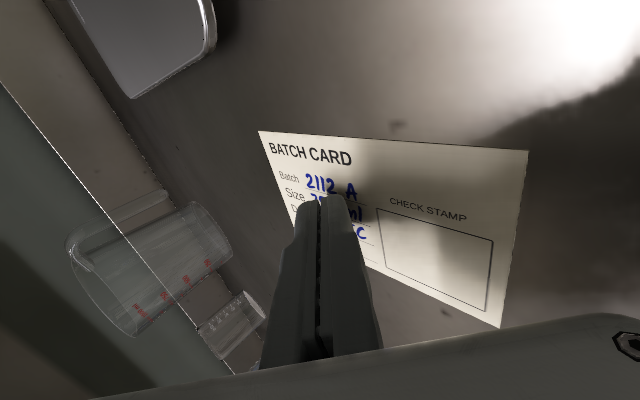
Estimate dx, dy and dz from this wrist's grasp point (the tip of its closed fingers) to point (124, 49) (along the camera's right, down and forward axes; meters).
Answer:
(-0.140, -0.105, 0.042)

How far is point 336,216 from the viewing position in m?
0.106

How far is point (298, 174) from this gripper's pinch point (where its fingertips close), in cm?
2.0

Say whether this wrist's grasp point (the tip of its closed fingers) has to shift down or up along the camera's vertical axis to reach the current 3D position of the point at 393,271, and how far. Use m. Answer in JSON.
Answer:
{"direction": "down", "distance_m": 0.037}

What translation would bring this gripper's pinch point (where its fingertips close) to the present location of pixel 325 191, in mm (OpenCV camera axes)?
(0, -4, -8)

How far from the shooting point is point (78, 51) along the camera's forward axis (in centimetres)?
39.5

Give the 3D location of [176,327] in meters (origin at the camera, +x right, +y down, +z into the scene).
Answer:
(-0.323, 0.287, 0.602)

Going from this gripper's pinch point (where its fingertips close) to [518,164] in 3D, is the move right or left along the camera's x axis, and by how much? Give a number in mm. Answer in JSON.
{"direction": "right", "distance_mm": 49}

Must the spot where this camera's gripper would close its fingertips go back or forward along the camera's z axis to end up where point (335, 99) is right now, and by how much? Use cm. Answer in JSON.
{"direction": "back", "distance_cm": 4.4}

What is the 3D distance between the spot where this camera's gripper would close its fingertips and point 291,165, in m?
0.026

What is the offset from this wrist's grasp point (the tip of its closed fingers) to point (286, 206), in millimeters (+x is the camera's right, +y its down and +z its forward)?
(-25, 5, 34)

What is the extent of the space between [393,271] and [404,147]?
6.9cm

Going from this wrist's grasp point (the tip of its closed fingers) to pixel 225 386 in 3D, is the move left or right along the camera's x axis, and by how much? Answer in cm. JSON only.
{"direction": "left", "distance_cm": 1.9}

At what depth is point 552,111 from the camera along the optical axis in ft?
0.198

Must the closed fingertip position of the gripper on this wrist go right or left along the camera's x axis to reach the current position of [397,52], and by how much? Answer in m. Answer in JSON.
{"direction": "right", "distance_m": 0.020}

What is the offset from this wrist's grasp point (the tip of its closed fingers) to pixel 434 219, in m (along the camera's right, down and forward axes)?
(0.040, 0.008, -0.047)

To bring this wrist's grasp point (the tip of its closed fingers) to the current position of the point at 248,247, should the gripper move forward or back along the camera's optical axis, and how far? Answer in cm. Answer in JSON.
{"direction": "forward", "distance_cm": 16.5}

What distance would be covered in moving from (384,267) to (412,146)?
0.072 metres

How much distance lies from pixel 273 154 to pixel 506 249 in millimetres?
119

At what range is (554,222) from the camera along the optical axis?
0.237ft
